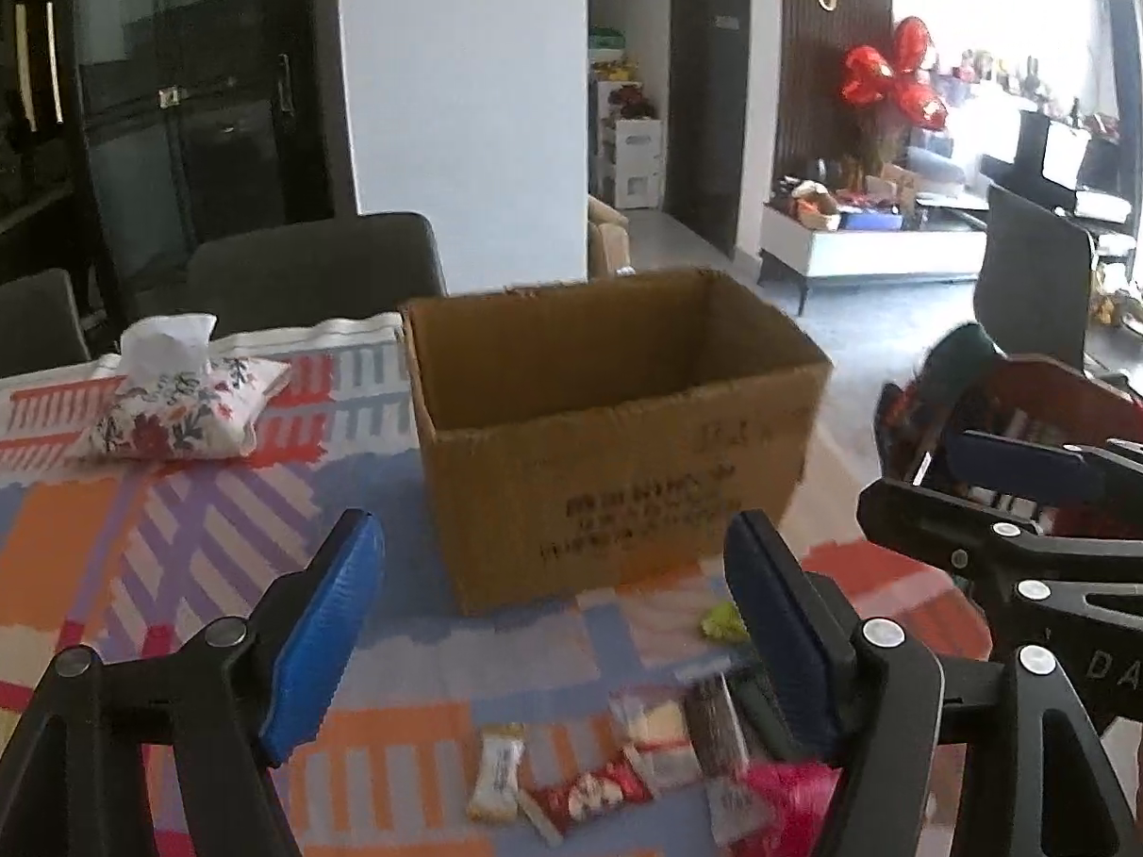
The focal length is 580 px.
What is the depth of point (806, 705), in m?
0.07
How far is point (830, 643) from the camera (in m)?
0.07
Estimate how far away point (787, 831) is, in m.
0.18
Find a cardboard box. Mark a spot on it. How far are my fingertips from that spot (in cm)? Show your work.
Where the fingertips would meet: at (552, 518), depth ≈ 13.1 cm
Cardboard box: at (599, 426), depth ≈ 27.3 cm
Ahead = object depth − fingertip depth = 27.3 − 13.1 = 14.2 cm
Right of the fingertips ≈ 2.2 cm
Down from the fingertips ≈ -0.7 cm
Distance = √(ahead² + right² + down²) = √(14.2² + 2.2² + (-0.7)²) = 14.4 cm
